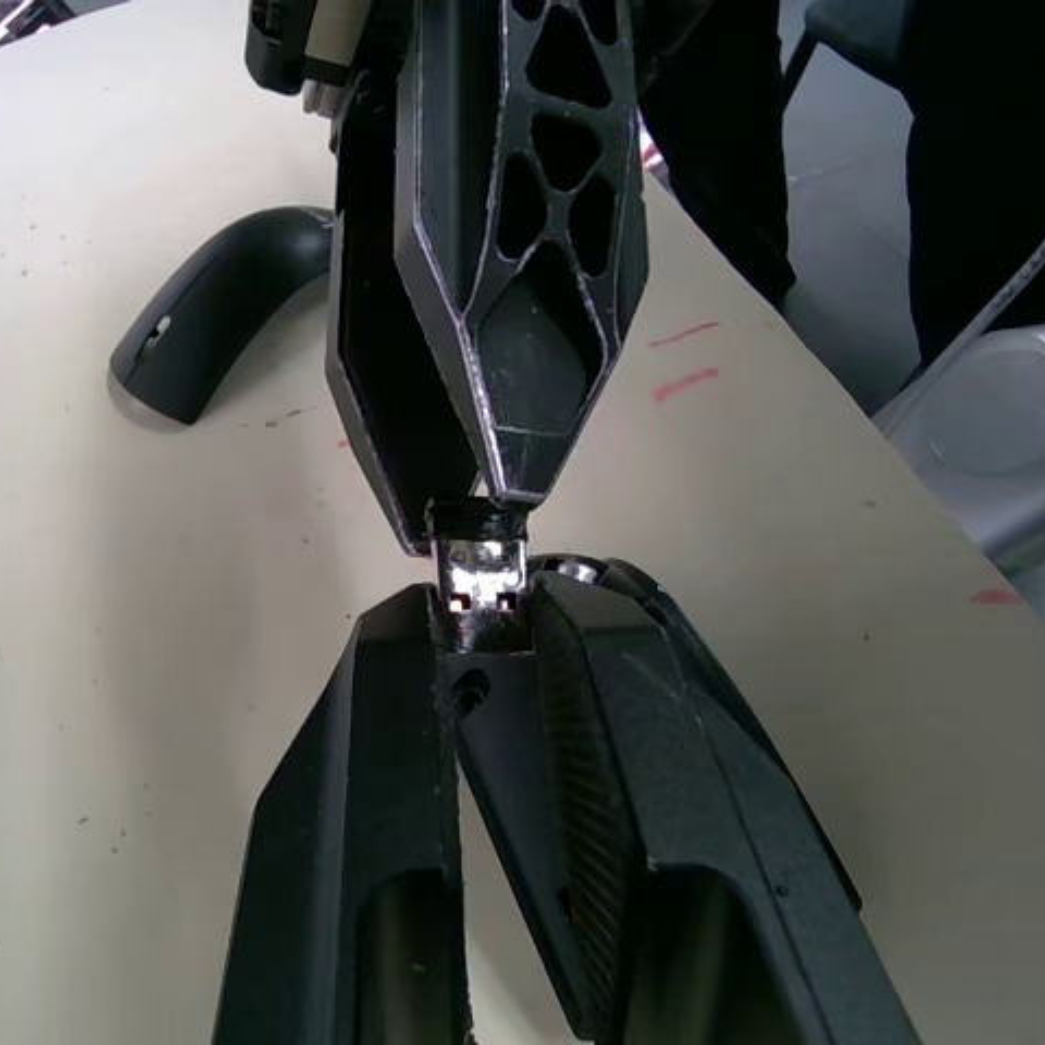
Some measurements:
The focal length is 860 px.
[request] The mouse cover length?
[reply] It's about 98 millimeters long.
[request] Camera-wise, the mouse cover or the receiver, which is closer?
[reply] It looks like the receiver is nearer.
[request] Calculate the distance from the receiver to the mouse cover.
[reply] That's roughly 222 millimeters.
